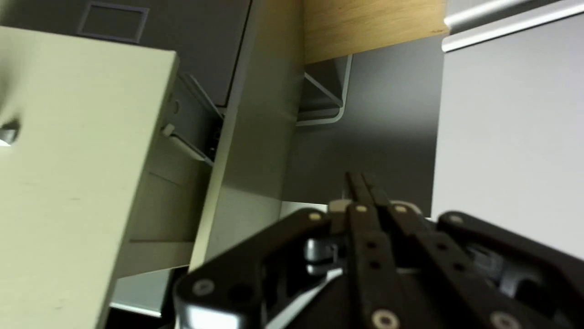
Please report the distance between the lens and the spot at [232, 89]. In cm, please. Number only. 41.2
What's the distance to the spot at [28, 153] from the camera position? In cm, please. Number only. 24.9
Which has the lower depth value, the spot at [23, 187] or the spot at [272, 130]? spot at [23, 187]
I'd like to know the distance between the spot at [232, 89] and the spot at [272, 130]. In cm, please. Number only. 26.2
